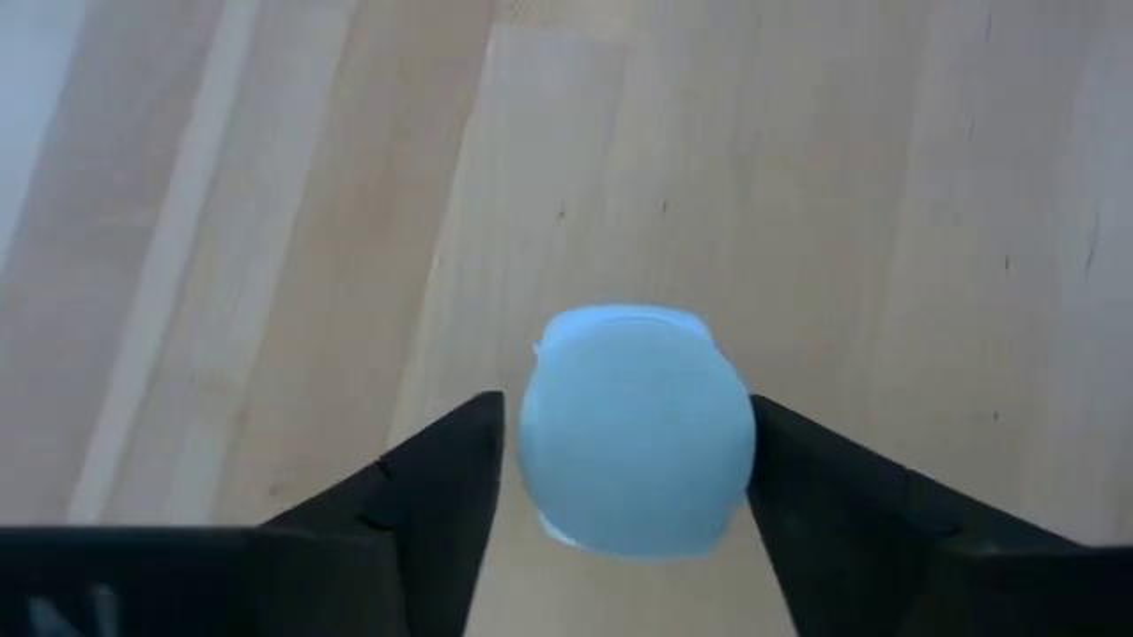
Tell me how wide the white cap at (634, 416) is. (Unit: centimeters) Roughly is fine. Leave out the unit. 4
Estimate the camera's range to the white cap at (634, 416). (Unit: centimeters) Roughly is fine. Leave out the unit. 9
